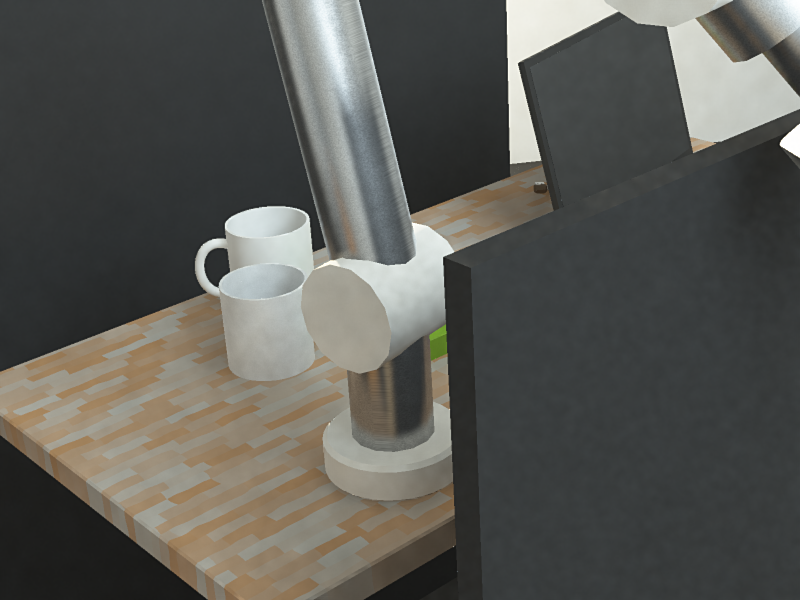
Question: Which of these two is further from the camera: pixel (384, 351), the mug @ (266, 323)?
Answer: the mug @ (266, 323)

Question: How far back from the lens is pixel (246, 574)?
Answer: 1029 mm

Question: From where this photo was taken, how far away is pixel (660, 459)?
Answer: 819 mm

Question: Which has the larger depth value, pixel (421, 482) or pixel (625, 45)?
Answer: pixel (625, 45)

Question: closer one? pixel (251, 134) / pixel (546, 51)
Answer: pixel (546, 51)

